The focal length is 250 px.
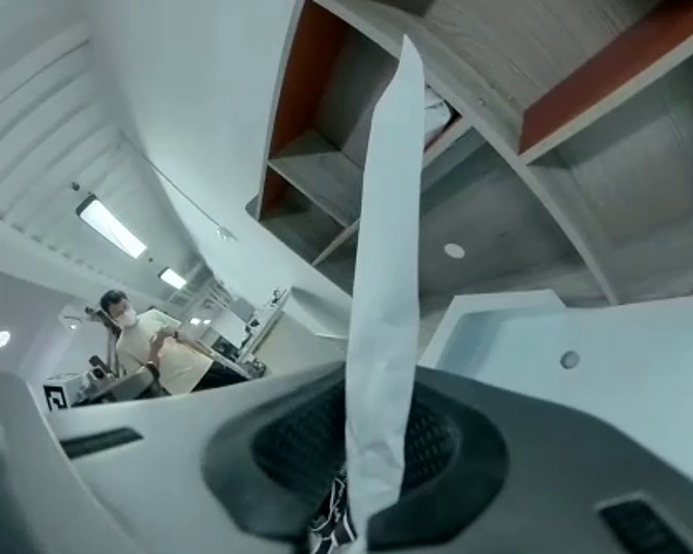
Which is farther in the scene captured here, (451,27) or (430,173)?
(430,173)

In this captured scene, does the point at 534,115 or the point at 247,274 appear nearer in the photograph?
the point at 534,115

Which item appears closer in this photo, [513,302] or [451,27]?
[451,27]

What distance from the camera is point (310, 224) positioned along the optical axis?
76.3 centimetres

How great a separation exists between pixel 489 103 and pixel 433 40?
0.10 m

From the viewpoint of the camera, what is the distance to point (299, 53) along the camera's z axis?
0.23 meters

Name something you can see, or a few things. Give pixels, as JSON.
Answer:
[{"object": "drawer", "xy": [639, 377]}, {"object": "paper", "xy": [385, 284]}]

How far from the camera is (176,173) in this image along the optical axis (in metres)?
1.27

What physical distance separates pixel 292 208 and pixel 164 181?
5.117ft

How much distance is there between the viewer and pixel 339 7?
152 millimetres

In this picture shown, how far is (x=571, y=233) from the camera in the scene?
21.7 centimetres

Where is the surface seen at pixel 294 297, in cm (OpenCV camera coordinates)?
(-39.3, 16.1, 188.5)

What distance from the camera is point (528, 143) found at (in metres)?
0.19

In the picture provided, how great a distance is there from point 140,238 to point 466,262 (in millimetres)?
3327

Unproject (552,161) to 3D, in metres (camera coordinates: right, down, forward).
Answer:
(0.259, -0.136, 0.230)

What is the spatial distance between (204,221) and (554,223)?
2024mm

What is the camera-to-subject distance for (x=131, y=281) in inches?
112.43

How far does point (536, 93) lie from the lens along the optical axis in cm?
20.8
